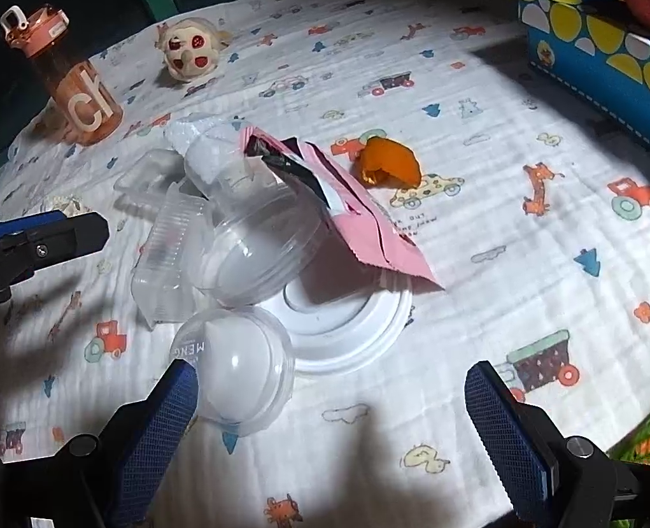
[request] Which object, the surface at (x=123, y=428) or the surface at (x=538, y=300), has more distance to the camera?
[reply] surface at (x=538, y=300)
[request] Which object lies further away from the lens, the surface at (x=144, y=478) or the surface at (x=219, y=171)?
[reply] surface at (x=219, y=171)
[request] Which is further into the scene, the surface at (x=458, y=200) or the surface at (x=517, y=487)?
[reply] surface at (x=458, y=200)
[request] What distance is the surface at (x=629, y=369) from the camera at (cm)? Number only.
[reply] 14.5
